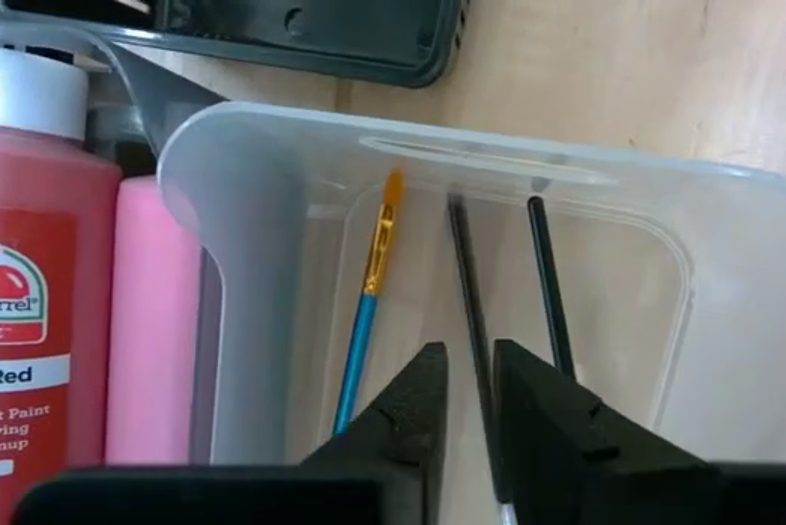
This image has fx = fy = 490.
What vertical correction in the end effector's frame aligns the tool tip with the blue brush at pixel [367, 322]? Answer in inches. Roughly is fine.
1 inch down.
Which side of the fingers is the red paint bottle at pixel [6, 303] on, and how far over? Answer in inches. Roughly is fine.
5 inches left.
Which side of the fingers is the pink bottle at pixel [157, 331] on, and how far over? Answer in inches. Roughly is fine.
4 inches left.
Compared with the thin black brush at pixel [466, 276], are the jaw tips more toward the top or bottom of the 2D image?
The jaw tips are closer to the bottom edge than the thin black brush at pixel [466, 276].
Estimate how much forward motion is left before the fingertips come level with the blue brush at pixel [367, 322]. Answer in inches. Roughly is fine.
3 inches.
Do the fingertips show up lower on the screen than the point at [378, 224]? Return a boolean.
True.
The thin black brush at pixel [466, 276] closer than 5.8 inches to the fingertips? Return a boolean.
True
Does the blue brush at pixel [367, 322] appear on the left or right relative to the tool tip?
Left.
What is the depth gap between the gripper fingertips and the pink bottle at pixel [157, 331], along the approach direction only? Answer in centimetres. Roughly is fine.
4 centimetres.
